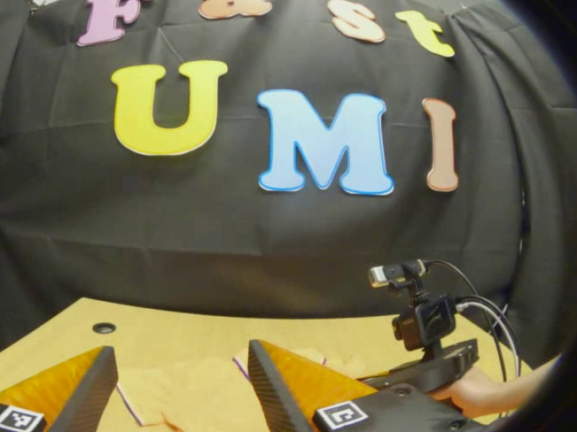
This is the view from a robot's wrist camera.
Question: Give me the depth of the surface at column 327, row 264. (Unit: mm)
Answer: 759 millimetres

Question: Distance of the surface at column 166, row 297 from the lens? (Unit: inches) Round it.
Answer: 28 inches

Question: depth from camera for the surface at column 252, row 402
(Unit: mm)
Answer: 368 millimetres

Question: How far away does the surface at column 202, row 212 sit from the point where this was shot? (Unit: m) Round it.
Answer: 0.71 metres

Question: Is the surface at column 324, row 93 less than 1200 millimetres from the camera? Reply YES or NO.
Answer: YES

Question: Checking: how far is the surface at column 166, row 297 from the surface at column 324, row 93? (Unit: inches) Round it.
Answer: 31 inches

